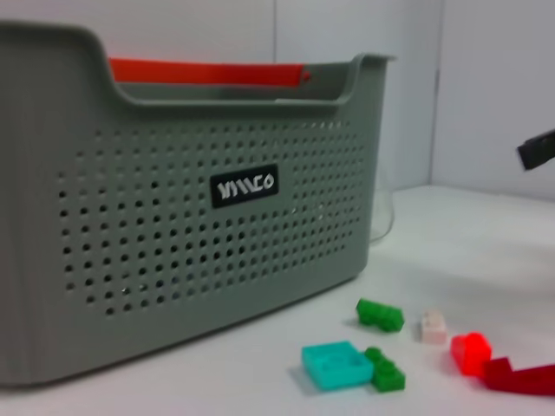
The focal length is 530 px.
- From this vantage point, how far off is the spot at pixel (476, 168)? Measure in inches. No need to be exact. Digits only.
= 36
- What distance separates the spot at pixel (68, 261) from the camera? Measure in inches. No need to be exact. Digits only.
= 11
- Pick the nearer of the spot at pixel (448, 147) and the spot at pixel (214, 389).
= spot at pixel (214, 389)
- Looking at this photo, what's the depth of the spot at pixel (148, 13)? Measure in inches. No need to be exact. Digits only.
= 22
